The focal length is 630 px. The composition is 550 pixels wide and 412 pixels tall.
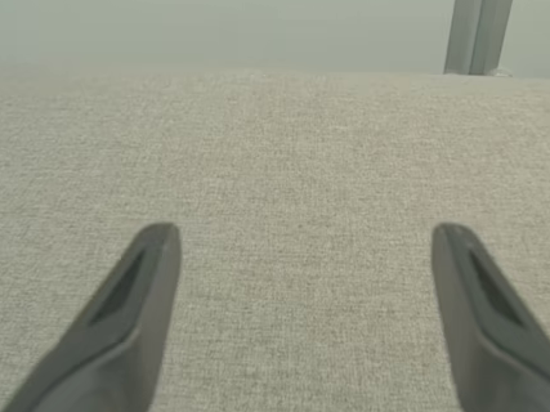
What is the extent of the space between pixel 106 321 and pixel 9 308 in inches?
7.46

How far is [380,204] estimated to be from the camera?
304mm

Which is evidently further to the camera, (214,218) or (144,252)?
(214,218)

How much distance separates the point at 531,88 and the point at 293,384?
1.037 feet

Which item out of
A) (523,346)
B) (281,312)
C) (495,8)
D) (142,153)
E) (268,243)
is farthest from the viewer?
(495,8)

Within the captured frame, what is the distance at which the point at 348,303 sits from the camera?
0.823 feet

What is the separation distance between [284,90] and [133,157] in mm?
128

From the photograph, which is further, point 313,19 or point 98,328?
point 313,19

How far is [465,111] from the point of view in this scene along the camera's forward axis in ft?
1.30

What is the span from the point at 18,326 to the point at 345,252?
13.7 centimetres

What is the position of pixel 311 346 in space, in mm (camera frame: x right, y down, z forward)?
(14, 52, 233)

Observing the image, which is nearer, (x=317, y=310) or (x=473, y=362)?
(x=473, y=362)

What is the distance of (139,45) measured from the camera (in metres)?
0.79

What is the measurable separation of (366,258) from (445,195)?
6.5cm

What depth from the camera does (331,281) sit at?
0.855 feet

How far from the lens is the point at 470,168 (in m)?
0.33

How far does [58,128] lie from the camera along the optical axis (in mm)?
375

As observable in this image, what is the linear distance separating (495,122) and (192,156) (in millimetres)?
185

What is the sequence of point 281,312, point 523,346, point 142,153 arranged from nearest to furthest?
1. point 523,346
2. point 281,312
3. point 142,153

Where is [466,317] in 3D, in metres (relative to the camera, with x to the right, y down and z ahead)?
(0.027, 0.015, 0.087)

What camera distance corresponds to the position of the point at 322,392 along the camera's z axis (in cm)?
21.8

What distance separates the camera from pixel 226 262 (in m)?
0.27

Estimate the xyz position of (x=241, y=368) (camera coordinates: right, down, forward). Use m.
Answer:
(-0.012, 0.058, 0.226)
